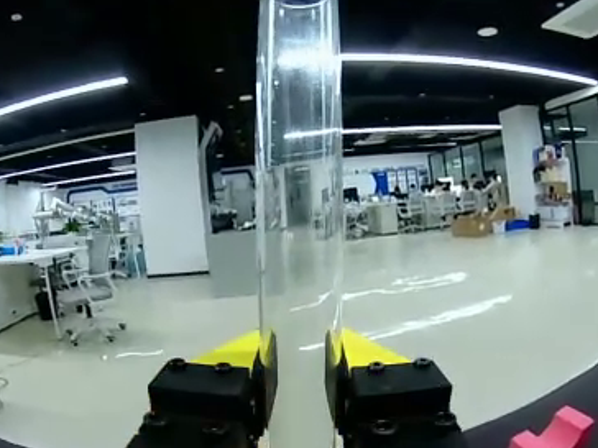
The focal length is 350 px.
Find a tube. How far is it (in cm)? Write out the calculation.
Location: (296, 102)
Edges: (260, 269), (340, 269)
Size in the image = 340 − 260 = 80 px
Actual size ≈ 2.1 cm
Depth = focal length × actual size / size in the image = 350 × 2.1 / 80 = 9.2 cm
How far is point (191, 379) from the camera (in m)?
0.07
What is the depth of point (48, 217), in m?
3.52
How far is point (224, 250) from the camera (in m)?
3.66
